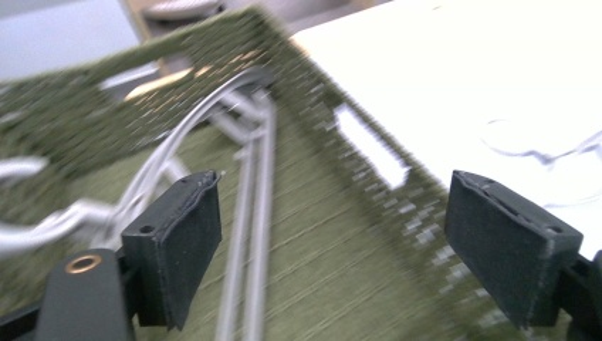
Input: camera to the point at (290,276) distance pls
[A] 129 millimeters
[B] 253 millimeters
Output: B
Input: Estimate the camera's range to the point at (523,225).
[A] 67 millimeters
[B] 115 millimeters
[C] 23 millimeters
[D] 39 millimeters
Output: A
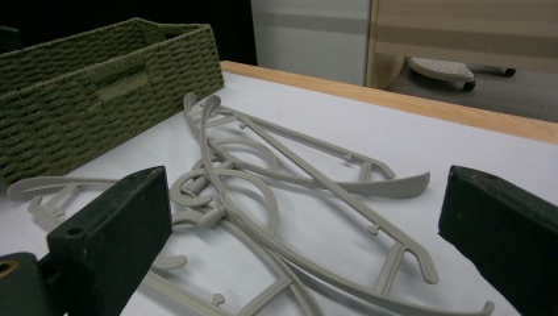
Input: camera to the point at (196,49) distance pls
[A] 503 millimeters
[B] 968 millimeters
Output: A
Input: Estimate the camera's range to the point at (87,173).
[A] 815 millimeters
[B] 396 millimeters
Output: B
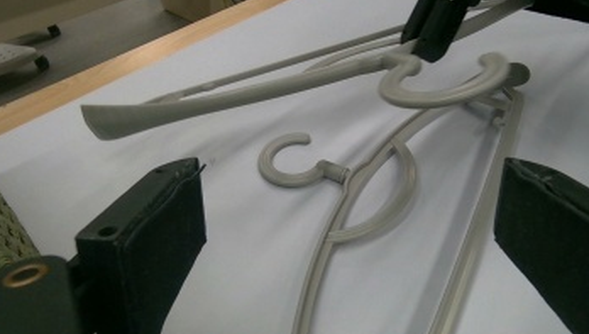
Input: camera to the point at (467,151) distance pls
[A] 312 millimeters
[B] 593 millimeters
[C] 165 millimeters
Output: A
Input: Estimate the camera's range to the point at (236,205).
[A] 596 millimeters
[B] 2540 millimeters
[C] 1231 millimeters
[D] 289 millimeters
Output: D
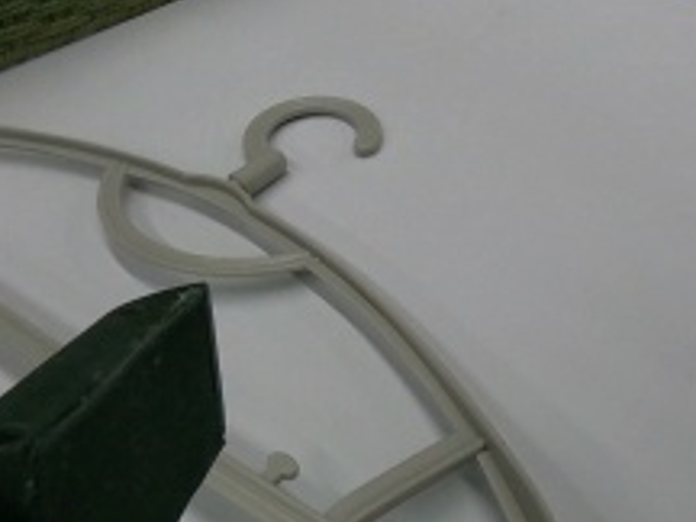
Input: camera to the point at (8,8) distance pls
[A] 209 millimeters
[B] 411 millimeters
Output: B
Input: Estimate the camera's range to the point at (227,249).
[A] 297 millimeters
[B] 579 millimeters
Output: A
